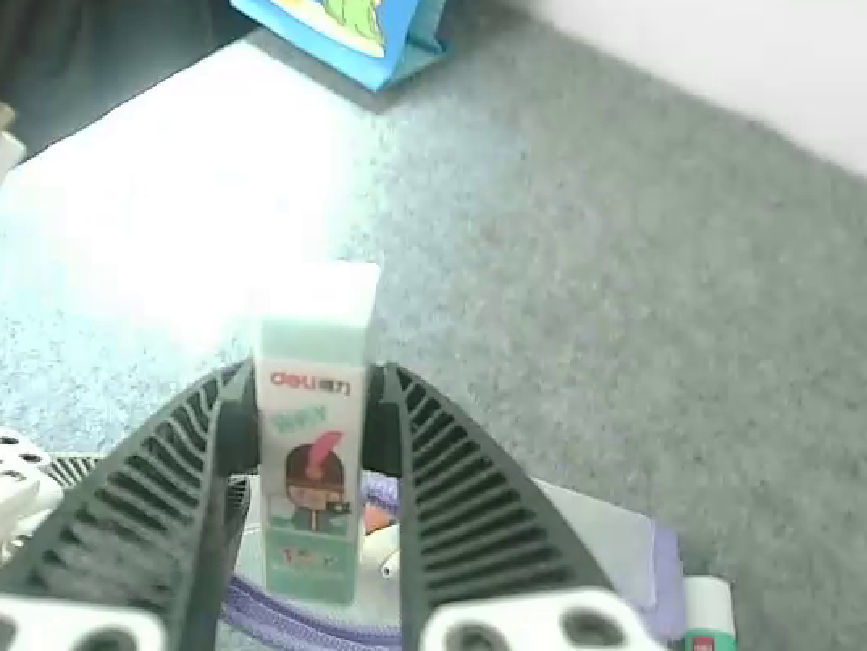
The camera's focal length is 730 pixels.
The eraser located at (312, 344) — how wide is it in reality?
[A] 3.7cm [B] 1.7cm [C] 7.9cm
B
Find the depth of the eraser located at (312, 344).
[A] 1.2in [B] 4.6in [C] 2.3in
B
